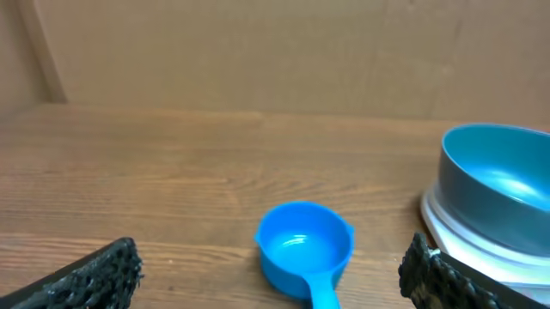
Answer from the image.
The axial distance from the jaws to the white scale near <520, 270> is 11.3 cm.
The off-center distance of the white scale near <520, 270> from the gripper centerline is 22.7 cm right.
In this image, the blue bowl near <493, 194> sits on the gripper's right.
